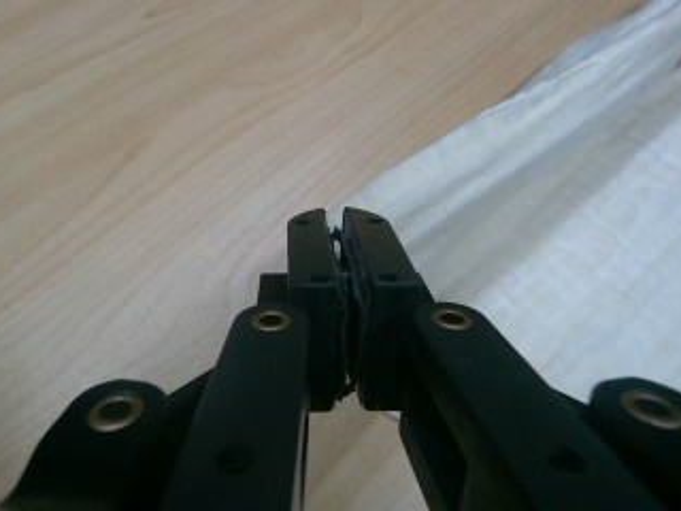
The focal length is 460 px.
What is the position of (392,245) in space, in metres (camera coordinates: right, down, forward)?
(0.011, -0.002, 0.099)

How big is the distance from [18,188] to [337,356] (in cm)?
15.2

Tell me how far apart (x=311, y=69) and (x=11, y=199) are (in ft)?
0.438

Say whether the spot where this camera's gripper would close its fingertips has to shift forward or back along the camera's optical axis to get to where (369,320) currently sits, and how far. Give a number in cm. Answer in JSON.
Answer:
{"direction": "back", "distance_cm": 2.7}

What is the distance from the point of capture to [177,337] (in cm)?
14.8

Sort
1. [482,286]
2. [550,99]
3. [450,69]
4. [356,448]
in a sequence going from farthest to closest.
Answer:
1. [450,69]
2. [550,99]
3. [482,286]
4. [356,448]

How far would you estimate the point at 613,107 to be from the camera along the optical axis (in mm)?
206

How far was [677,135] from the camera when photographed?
0.206m

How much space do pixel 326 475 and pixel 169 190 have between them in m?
0.114

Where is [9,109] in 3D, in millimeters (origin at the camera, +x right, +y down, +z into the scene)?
(-139, -61, 182)

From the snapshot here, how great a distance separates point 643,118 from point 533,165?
64mm

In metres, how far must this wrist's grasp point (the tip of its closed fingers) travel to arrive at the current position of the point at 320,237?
0.011

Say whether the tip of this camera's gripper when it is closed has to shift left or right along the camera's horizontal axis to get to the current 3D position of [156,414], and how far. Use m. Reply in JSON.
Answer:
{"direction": "left", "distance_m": 0.024}

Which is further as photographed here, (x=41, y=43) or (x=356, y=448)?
(x=41, y=43)

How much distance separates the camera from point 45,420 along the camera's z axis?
0.436 feet

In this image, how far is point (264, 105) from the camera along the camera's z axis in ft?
0.635

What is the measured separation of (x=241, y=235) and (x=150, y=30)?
0.118m

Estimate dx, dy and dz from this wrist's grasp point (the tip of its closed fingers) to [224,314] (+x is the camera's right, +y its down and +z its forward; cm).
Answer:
(-4.0, 1.8, 4.1)

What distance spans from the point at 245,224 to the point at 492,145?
0.317 feet

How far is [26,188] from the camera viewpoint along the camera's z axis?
166mm

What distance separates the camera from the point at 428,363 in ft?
0.231

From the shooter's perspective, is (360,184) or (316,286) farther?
(360,184)

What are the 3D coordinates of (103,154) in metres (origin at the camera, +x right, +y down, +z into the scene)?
(-0.094, -0.040, 0.176)

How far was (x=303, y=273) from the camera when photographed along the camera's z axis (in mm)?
89

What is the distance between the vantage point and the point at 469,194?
0.174m

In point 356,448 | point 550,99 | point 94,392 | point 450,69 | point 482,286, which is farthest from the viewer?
point 450,69

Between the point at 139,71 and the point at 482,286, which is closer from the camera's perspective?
the point at 482,286
